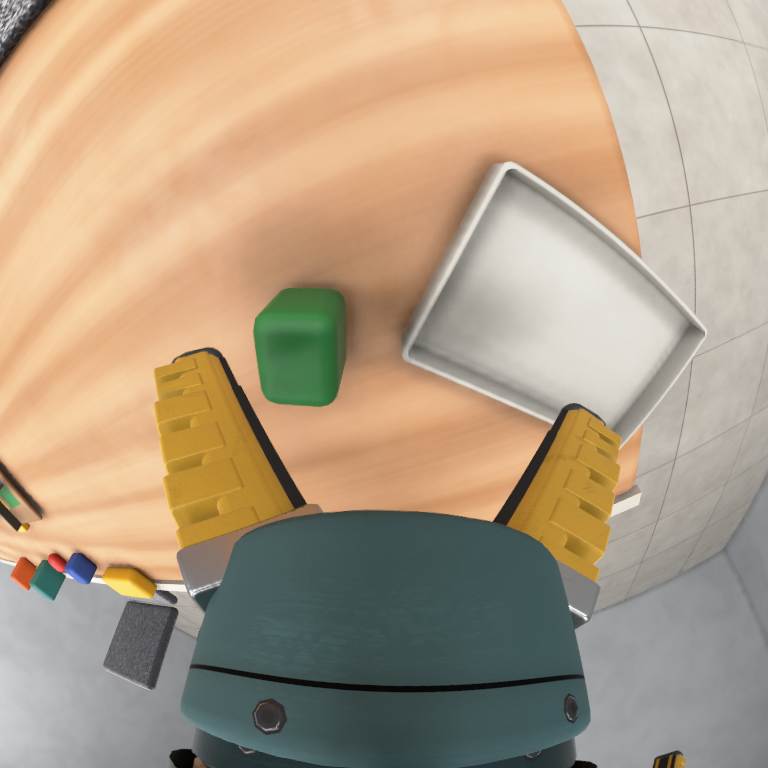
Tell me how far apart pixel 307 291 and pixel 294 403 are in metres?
0.050

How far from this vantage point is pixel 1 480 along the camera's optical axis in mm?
270

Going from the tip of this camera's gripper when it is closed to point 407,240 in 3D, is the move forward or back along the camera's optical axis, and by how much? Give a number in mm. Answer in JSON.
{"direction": "forward", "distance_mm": 32}

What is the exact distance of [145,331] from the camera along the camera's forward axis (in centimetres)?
17.5

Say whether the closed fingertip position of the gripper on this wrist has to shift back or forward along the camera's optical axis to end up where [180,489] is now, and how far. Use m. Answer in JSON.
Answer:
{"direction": "back", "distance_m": 0.059}

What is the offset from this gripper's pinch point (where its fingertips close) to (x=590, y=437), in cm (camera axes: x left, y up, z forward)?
(-5.9, -0.7, -2.4)

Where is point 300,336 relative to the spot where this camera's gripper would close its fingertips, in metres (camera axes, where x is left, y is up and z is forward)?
(0.035, 0.028, 0.011)

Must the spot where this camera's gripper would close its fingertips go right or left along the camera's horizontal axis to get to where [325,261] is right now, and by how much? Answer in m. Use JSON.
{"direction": "left", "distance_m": 0.031}

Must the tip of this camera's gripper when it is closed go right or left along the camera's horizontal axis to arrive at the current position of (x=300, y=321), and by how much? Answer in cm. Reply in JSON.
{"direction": "left", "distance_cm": 3.5}

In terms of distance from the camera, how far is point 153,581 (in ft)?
1.230

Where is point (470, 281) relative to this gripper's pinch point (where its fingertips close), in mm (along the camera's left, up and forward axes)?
(-37, 58, 39)

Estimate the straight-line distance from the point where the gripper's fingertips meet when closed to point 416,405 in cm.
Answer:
8.2

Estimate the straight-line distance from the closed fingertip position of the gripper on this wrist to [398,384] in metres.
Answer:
0.074

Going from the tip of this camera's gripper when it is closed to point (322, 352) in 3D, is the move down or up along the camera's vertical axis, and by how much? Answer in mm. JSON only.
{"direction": "up", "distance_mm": 22}

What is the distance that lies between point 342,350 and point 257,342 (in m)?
0.039

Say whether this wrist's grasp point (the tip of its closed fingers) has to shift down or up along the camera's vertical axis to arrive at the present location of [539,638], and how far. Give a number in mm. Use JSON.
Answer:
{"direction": "down", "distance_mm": 22}

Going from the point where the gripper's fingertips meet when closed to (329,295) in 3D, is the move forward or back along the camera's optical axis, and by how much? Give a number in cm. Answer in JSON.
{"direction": "forward", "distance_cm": 3.0}

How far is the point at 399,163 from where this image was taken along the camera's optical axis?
0.431 ft

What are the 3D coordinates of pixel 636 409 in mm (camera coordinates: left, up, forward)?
(-162, -16, 186)
